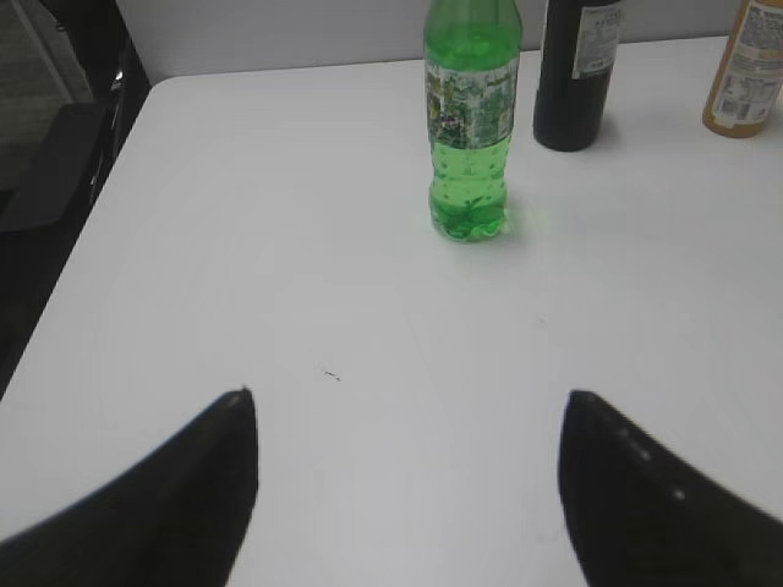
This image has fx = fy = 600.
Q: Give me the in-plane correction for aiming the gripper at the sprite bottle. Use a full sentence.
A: For a straight-on approach to the sprite bottle, shift the end effector 4.4 centimeters right and 2.1 centimeters up.
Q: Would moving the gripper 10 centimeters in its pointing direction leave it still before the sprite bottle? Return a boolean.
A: true
